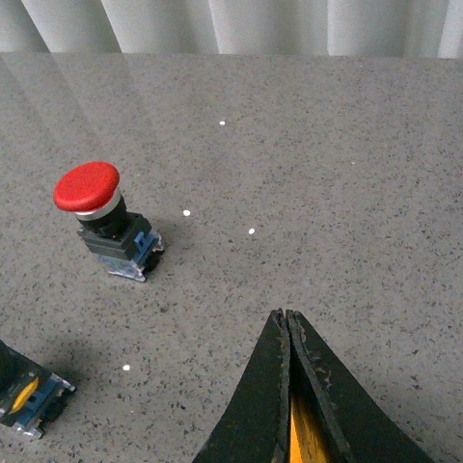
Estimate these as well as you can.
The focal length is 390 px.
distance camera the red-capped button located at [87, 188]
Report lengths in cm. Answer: ~21.2 cm
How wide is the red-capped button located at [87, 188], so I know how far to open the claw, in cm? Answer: ~3.7 cm
